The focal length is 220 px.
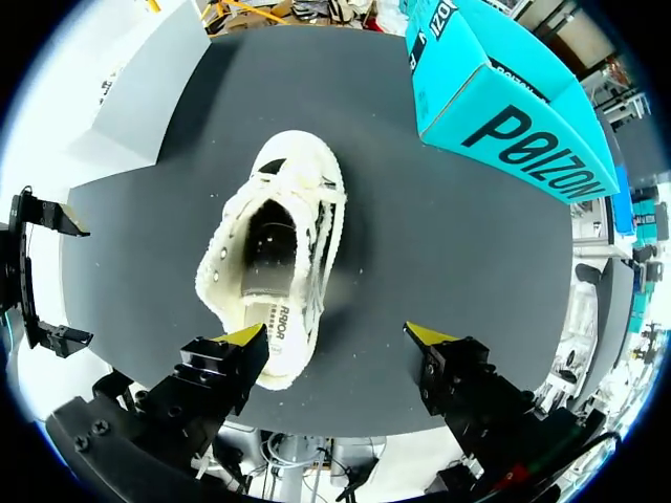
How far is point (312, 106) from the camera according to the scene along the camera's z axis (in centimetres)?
24.3

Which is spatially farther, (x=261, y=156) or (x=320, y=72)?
(x=320, y=72)

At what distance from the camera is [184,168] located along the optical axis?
0.761ft

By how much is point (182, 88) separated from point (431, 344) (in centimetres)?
45.9

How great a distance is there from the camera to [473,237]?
249 mm

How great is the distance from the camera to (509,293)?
25.1 cm

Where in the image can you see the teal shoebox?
[504, 104]

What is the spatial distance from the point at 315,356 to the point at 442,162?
0.945ft

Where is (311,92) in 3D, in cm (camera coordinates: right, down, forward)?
(-3.4, -21.1, 24.4)

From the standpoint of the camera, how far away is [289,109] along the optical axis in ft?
0.793

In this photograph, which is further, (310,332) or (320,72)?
(320,72)

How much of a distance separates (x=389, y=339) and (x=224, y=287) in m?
0.187

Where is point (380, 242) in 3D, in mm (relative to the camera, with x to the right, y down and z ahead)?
(48, -7, 242)

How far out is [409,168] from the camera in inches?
9.71

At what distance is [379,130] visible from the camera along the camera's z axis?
0.246 meters

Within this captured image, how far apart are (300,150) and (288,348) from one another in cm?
18.3

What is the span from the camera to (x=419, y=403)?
0.788 ft

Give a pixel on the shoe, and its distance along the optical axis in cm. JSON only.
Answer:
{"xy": [272, 263], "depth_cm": 17.3}

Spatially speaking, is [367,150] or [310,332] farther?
[367,150]
